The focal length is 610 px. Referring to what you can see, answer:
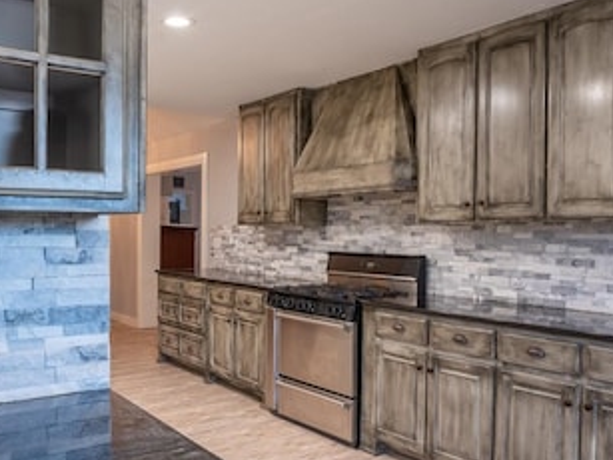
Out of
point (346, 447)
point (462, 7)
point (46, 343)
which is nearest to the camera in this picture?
point (46, 343)

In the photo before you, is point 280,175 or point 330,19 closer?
point 330,19

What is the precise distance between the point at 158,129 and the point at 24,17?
5.70 metres

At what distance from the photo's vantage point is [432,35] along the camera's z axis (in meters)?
3.61

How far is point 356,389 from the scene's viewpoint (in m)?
3.83

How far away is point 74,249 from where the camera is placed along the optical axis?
1.62 metres

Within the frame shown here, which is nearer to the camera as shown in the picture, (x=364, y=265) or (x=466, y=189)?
(x=466, y=189)

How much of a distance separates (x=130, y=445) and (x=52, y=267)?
1.86ft

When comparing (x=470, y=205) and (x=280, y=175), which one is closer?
(x=470, y=205)

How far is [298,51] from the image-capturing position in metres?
3.92

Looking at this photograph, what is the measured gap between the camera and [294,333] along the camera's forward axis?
4.23 m

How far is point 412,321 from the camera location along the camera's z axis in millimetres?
3506

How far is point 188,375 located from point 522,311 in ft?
11.0

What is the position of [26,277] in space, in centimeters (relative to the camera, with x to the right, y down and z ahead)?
(-73, 12, 155)

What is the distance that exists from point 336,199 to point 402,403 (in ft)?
6.38

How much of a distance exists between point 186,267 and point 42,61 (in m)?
6.69

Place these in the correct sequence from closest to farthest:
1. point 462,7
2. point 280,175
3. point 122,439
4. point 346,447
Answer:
point 122,439, point 462,7, point 346,447, point 280,175

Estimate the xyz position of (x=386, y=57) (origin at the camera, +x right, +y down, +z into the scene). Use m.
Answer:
(0.51, -1.12, 4.07)

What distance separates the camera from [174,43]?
12.2ft

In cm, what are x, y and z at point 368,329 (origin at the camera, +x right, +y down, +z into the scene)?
(37, 61, 379)

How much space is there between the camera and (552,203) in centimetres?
317

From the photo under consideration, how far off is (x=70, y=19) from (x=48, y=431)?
95cm

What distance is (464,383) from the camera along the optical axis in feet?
10.6
